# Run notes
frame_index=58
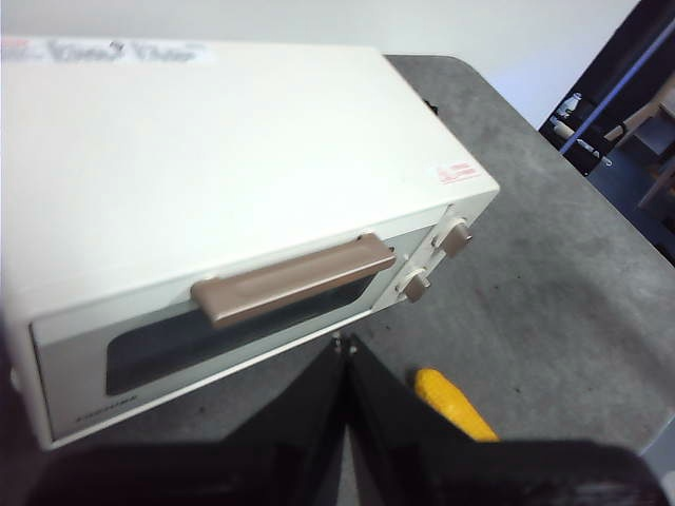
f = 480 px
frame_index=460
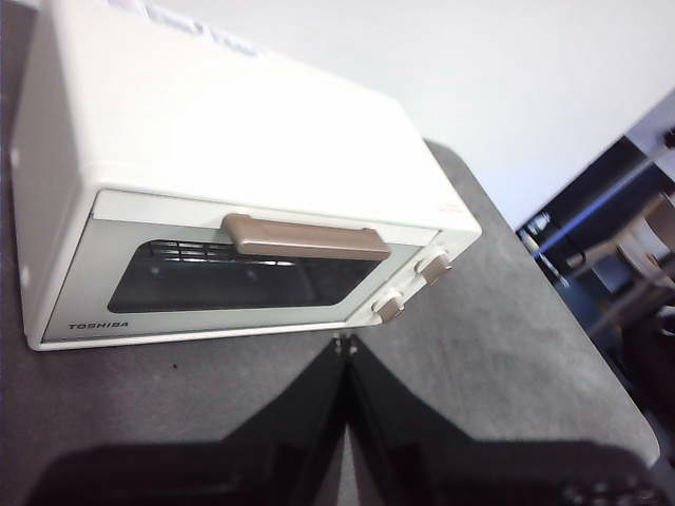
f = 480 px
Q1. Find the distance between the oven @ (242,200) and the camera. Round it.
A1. 30 cm.

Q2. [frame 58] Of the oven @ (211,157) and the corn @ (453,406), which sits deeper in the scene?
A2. The corn is further.

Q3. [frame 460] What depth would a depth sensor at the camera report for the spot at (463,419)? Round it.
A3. It's 60 cm away.

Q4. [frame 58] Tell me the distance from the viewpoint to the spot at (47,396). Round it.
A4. Around 28 cm.

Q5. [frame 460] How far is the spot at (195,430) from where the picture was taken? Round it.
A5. Close to 40 cm.

